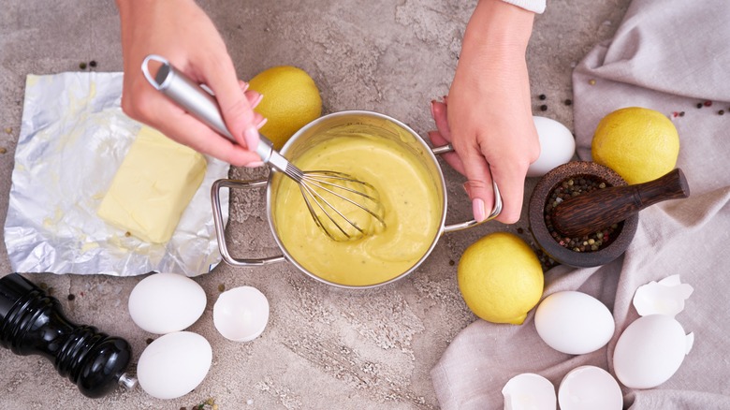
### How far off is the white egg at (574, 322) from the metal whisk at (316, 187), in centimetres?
~20.9 cm

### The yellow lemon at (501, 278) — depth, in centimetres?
~56.5 cm

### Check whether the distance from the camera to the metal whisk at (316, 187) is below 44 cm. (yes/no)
no

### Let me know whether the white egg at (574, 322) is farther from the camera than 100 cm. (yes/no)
no

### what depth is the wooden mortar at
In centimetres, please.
~57.4 cm

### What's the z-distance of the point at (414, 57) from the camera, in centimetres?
~64.6 cm

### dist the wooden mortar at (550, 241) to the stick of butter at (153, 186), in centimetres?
~30.4 cm

